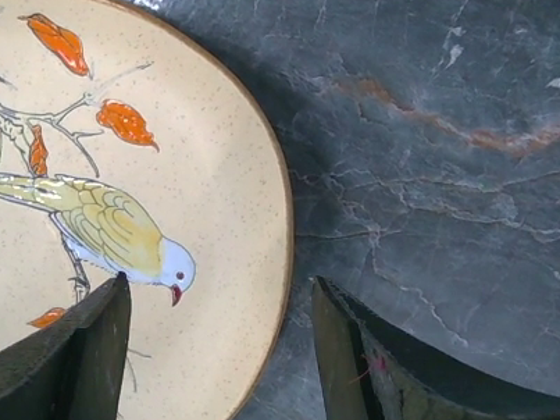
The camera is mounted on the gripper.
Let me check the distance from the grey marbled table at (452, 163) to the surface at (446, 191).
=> 11 millimeters
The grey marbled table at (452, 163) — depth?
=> 206 millimeters
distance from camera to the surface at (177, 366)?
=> 229 millimeters
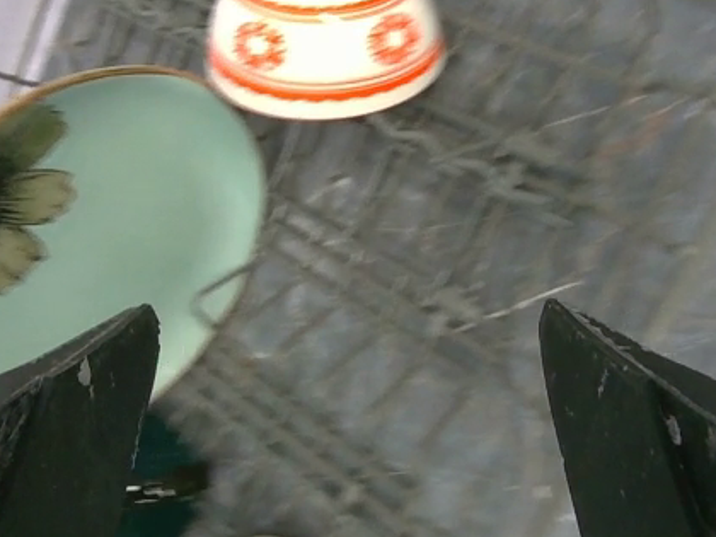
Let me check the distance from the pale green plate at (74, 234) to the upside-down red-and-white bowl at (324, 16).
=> 147 millimeters
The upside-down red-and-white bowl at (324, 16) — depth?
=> 266 millimeters
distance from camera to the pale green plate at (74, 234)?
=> 298 millimeters
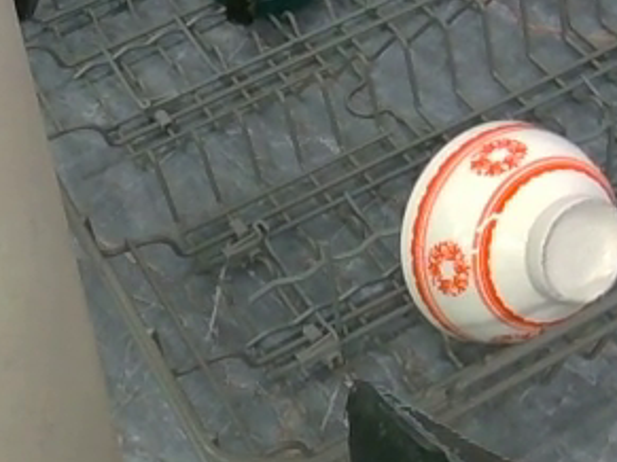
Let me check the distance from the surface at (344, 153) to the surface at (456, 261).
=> 154 millimeters
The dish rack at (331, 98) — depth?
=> 567 millimeters
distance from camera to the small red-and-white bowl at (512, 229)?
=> 396 millimeters
